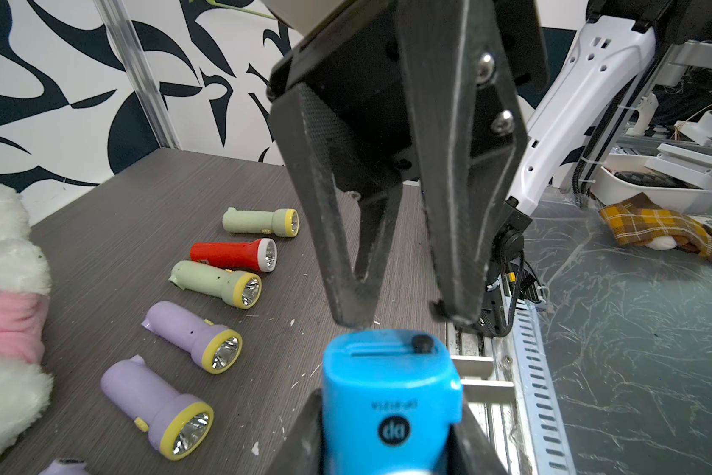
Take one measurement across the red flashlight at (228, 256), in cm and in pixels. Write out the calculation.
Physical size ≈ 12.2 cm
Endpoints: (191, 258), (276, 254)
Apparent size = √((276 - 191)² + (258 - 254)²) = 85 px
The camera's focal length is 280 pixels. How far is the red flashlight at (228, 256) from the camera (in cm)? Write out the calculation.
Distance = focal length × physical size / apparent size = 280 × 12.2 / 85 = 40.2 cm
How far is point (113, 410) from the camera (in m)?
0.300
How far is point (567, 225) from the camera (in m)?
0.589
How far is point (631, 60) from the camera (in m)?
0.294
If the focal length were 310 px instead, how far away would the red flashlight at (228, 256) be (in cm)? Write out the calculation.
Distance = focal length × physical size / apparent size = 310 × 12.2 / 85 = 44.5 cm
